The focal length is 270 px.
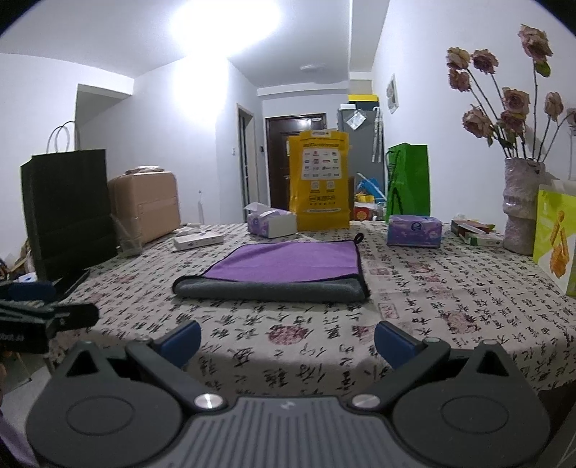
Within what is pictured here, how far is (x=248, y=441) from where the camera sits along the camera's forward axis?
0.04 metres

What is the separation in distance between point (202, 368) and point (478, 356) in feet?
0.85

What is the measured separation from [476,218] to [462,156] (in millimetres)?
315

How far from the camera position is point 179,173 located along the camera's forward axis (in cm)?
300.0

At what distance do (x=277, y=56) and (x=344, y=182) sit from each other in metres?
3.44

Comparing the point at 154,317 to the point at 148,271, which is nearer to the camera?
the point at 154,317

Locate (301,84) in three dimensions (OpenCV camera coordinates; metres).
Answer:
(0.216, -3.177, 4.087)

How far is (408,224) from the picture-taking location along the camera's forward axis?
56.9cm

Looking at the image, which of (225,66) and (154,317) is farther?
(225,66)

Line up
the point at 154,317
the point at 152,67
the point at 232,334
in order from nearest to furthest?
the point at 232,334 < the point at 154,317 < the point at 152,67

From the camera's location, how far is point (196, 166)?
9.684 ft

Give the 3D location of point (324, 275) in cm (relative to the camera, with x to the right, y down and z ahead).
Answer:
(5.8, 2.6, 44.1)

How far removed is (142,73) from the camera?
266.4cm

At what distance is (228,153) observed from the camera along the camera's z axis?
10.746ft

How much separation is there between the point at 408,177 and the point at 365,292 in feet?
1.66

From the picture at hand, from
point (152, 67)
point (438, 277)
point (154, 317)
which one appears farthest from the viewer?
point (152, 67)

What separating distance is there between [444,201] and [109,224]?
153.8cm

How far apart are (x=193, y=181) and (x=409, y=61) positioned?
264.9 centimetres

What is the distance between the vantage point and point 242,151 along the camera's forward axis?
151.89 inches

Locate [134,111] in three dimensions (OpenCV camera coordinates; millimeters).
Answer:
(-2153, -2069, 2828)

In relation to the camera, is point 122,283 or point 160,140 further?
point 160,140

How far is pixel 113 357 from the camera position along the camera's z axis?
2.81 inches

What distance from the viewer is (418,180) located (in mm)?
687
